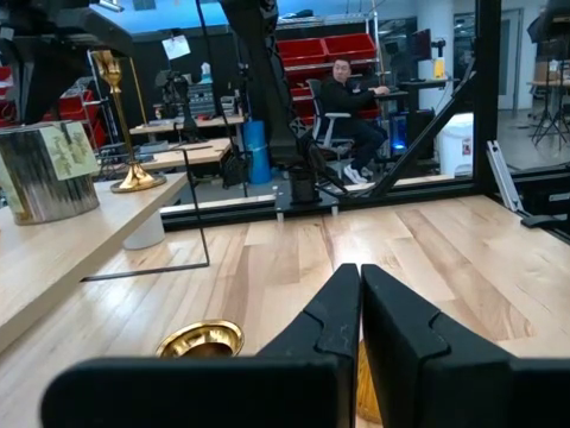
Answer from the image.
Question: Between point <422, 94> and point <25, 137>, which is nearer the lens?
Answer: Point <25, 137>

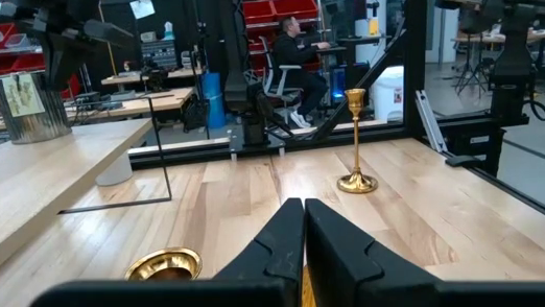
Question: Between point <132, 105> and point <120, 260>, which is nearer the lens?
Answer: Point <120, 260>

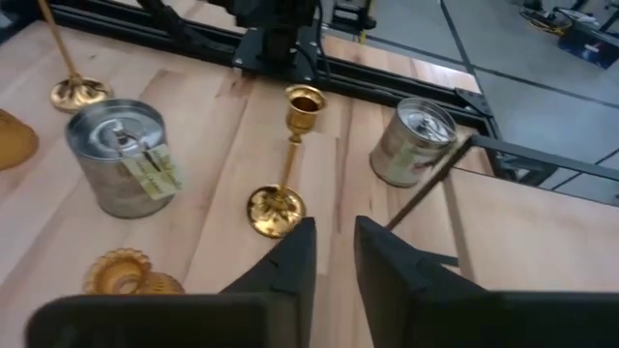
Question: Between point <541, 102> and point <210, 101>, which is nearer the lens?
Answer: Point <210, 101>

